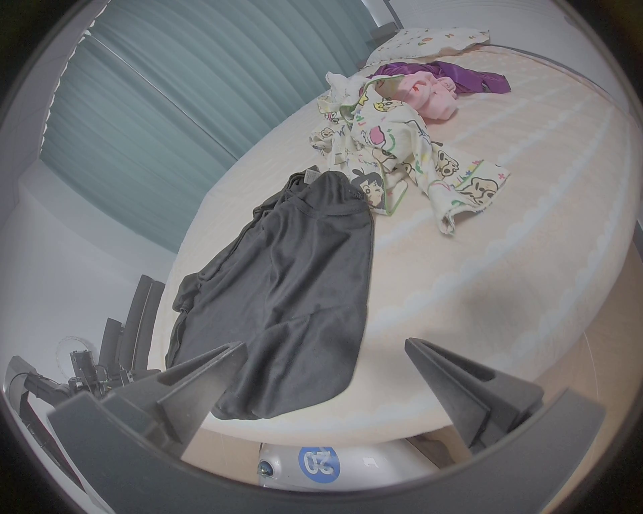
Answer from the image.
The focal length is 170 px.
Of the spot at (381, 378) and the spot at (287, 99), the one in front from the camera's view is the spot at (381, 378).
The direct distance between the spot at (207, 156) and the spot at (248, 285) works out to one hundred sixty-seven centimetres.
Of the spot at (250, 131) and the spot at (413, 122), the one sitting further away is the spot at (250, 131).
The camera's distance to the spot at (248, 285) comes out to twenty-six centimetres.
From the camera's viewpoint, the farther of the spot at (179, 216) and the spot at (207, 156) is the spot at (179, 216).
